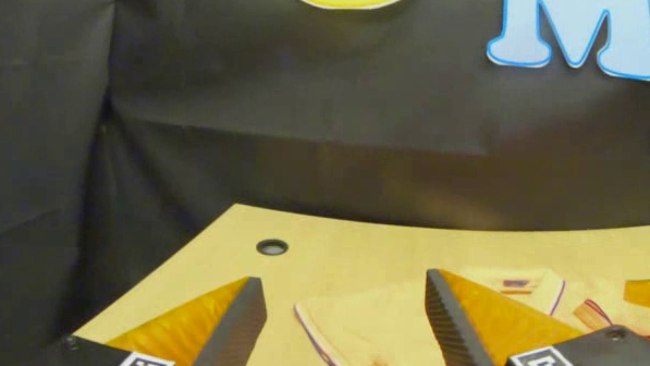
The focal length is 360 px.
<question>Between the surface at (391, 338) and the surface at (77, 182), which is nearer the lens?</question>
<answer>the surface at (391, 338)</answer>
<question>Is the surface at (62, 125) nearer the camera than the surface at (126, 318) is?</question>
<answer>no</answer>
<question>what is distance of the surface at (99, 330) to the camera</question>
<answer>35.3 cm</answer>
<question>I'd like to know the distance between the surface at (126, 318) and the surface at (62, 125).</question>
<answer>65.3 cm</answer>
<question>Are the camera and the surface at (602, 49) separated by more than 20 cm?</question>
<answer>yes</answer>
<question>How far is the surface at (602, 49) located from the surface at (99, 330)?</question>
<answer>102.2 cm</answer>
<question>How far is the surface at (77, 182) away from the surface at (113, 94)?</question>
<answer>30.4 cm</answer>
